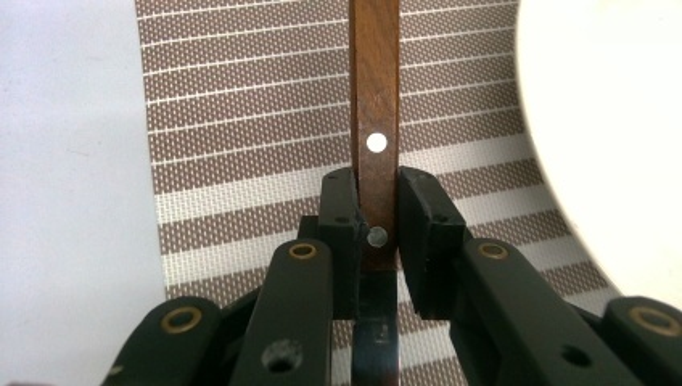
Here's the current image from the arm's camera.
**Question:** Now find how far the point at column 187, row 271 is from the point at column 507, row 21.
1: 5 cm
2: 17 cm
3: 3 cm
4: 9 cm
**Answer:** 2

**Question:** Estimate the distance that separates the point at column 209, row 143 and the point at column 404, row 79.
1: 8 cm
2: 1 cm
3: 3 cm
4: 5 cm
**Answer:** 1

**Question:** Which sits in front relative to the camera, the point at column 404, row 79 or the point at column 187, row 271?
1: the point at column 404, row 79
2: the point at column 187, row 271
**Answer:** 2

